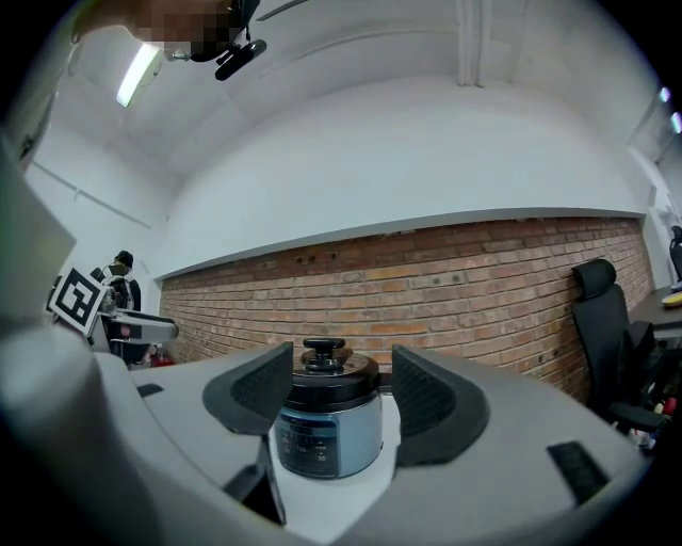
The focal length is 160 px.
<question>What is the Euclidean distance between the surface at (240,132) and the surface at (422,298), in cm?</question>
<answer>241.8 centimetres</answer>
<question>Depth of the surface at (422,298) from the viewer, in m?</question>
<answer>0.601 metres</answer>
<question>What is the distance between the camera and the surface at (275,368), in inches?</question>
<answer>2.8 inches</answer>
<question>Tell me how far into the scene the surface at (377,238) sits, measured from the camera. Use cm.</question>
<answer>73.0 centimetres</answer>
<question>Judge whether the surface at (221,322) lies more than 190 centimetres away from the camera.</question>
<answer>no</answer>
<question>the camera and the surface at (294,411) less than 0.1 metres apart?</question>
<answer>no</answer>
